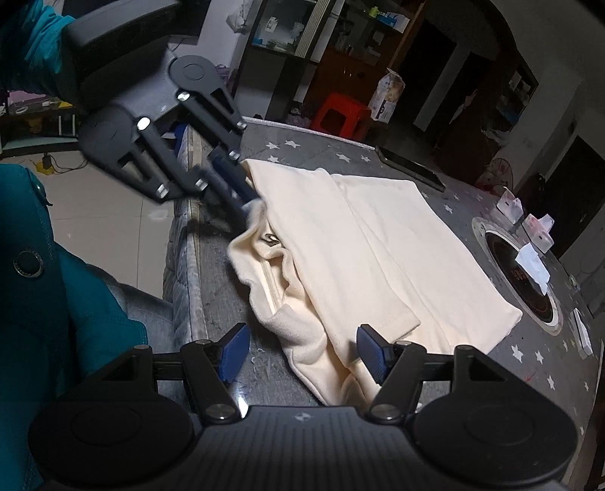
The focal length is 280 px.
Input: Is the round black hotplate at pixel <518, 276> less than 1 m from the camera? Yes or no?
Output: yes
Input: As seen in the photo, which lies farther from the camera: point <520, 145> or point <189, 191>?
Output: Point <520, 145>, by depth.
Input: Relative to the camera, is the cream sweatshirt at pixel <382, 242> nearer than the dark phone at pixel <411, 167>? Yes or no?
Output: yes
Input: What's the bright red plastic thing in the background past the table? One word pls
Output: Stool
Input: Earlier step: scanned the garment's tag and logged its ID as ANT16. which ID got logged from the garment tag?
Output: ANT16
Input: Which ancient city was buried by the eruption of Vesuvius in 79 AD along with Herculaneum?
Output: Pompeii
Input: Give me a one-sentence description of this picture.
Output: Black grippers with blue fingertips are working on a cream garment laid on a grey star-patterned tabletop in an indoor room.
Input: please estimate depth for point <290, 50>
Answer in m. No need to be exact.
Output: It's roughly 1.39 m from the lens.
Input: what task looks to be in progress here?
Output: A garment is being folded on a table using grippers.
